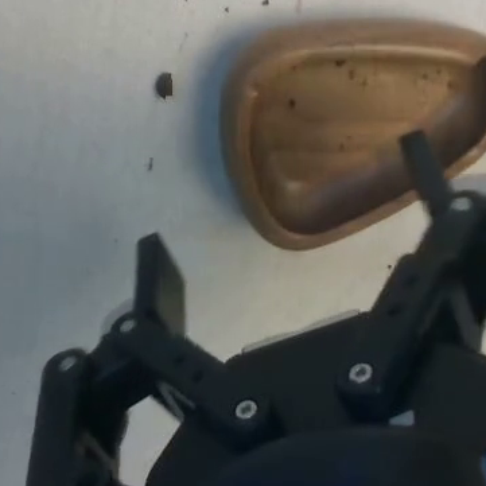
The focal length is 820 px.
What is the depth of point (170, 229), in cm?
30.4
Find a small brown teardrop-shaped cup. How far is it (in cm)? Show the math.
Pixel: (323, 96)
Endpoints: (330, 21), (410, 203)
Apparent size = √((410 - 330)² + (203 - 21)²) = 199 px
Actual size ≈ 6.7 cm
Depth = focal length × actual size / apparent size = 820 × 6.7 / 199 = 27.6 cm
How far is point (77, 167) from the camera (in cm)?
28.6
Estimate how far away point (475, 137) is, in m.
0.276
